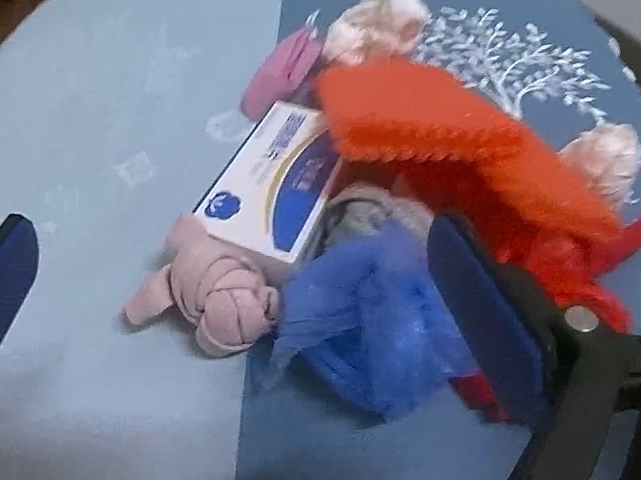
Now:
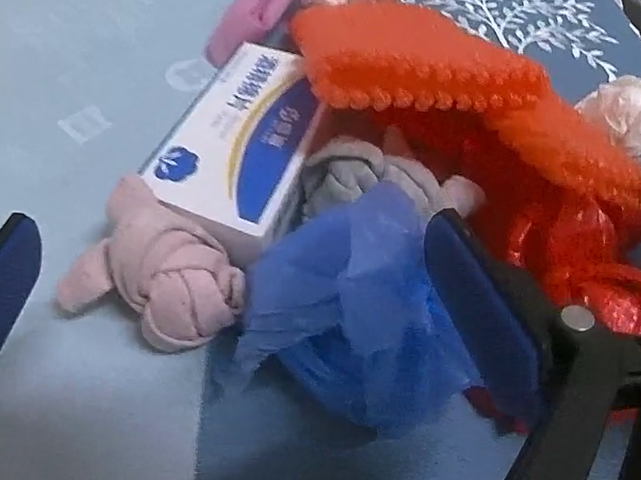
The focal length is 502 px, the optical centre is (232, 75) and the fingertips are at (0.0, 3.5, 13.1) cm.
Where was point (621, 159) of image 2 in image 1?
[589, 198]
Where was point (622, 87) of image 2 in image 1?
[600, 135]
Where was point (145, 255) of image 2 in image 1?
[202, 278]
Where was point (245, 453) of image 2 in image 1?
[278, 438]
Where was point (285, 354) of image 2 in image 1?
[309, 352]
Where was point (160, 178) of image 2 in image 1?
[210, 216]
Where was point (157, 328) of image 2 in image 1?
[211, 336]
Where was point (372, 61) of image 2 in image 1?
[381, 124]
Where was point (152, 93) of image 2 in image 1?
[195, 142]
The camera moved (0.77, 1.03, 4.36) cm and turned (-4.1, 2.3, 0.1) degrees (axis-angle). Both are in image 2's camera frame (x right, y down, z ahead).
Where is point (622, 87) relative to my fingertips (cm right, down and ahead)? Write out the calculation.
Same point in image 1: (600, 135)
Lens distortion: too large to triangulate
Estimated depth ≈ 18.3 cm
Right of the camera ≈ 18.4 cm
Down from the camera ≈ 0.6 cm
Offset = (right, down, depth) - fingertips = (18.4, 0.6, 18.3) - (0.0, 3.5, 13.1) = (18.4, -2.9, 5.2) cm
Would closing now pinch that exact spot? no
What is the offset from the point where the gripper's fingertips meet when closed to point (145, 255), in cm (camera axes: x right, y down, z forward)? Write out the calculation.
Same point in image 1: (202, 278)
Lens distortion: small
Without the rotation = (202, 278) rotated by (4.1, -2.3, -0.1) degrees = (183, 238)
Shift in x = 183 - 145 = 38 px
Pixels from centre = 183 - 232 = -49 px
Depth = (focal length × move right - pixels from centre × move ahead) / shift = (502 × 0.77 - (-49) × 4.36) / 38 = (386.54 - (-213.64)) / 38 = 600.18 / 38 = 15.8 cm
Right of the camera ≈ -2.9 cm
Down from the camera ≈ 6.0 cm
Offset = (right, down, depth) - fingertips = (-2.9, 6.0, 15.8) - (0.0, 3.5, 13.1) = (-2.9, 2.5, 2.7) cm
Would closing now pinch that exact spot? no
